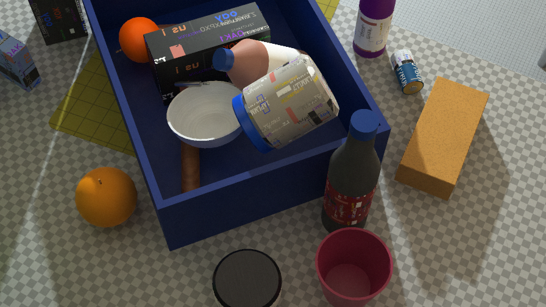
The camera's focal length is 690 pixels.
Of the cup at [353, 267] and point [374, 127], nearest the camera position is point [374, 127].
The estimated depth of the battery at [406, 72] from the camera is 102 cm.
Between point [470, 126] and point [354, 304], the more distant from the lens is point [470, 126].
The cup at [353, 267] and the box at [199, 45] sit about 36 cm from each other.
